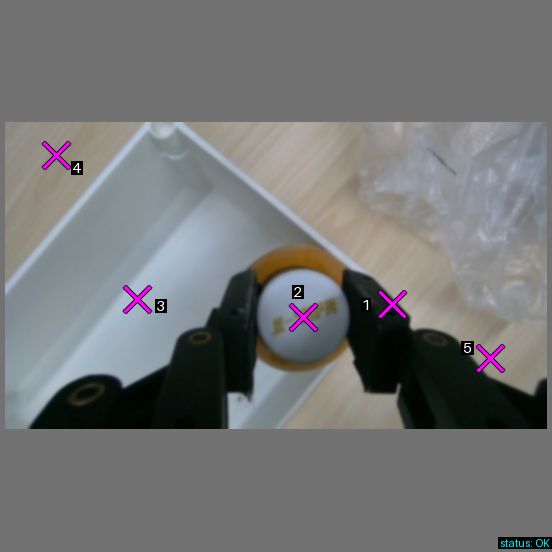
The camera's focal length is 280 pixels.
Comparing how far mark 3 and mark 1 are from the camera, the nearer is mark 1.
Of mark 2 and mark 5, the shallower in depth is mark 2.
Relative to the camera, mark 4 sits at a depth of 27 cm.
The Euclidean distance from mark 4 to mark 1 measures 33 cm.
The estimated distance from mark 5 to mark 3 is 33 cm.
